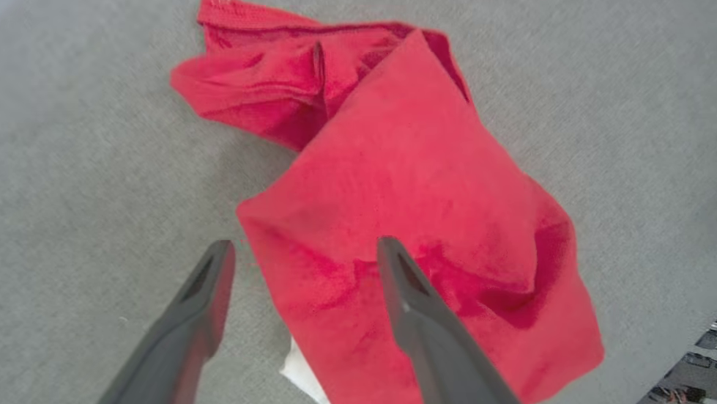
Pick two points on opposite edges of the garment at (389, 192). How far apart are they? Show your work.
True size: about 11.4 cm
Edge pixels: (255, 256), (498, 142)
Size in pixels = sqrt((498 - 255)^2 + (256 - 142)^2) = 268 px
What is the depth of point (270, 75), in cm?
16.9
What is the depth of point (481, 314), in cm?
14.3
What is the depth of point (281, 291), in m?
0.153
